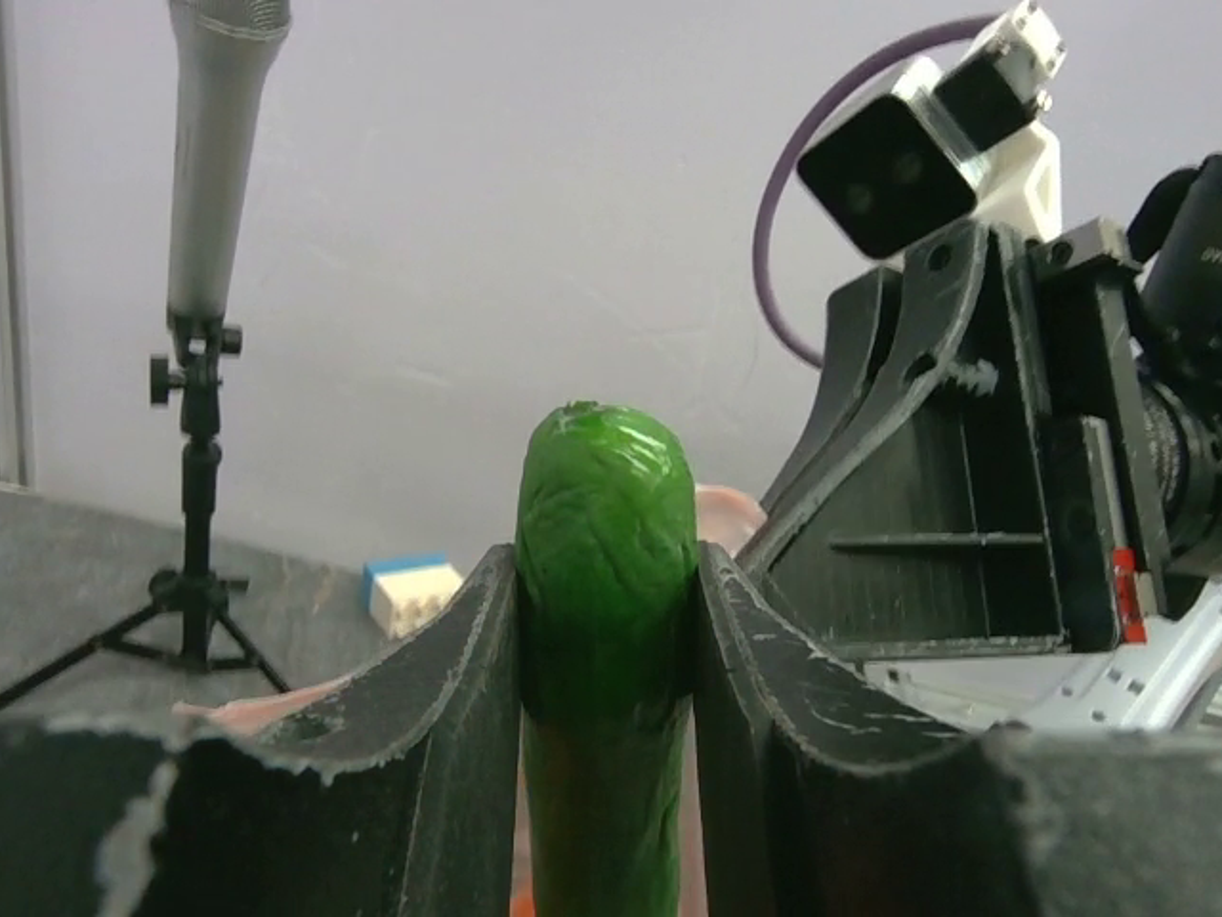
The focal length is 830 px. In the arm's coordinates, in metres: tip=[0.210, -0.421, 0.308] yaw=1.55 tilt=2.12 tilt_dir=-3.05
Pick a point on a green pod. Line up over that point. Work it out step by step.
Green pod: pixel (606, 507)
Going straight down, the gripper lands: below the image
Offset right in the image ≈ -0.004 m
Offset up in the image ≈ -0.029 m (as if seen from straight overhead; perspective puts the point's pixel above the landing spot)
Image right, in the arm's axes = (cos(yaw), sin(yaw)) = (cos(1.55), sin(1.55)) = (0.021, 1.000)
Image up, in the arm's axes = (-sin(yaw), cos(yaw)) = (-1.000, 0.021)
Move = offset right * image right + offset up * image up = -0.004 * (0.021, 1.000) + (-0.029) * (-1.000, 0.021) = (0.029, -0.005) m
Goal = tip + move = (0.210, -0.421) + (0.029, -0.005) = (0.239, -0.426) m
Distance to move = sqrt(0.029^2 + (-0.005)^2) = 0.029 m
Lined up already (within 0.02 m)? 0.029 >= 0.02, so no
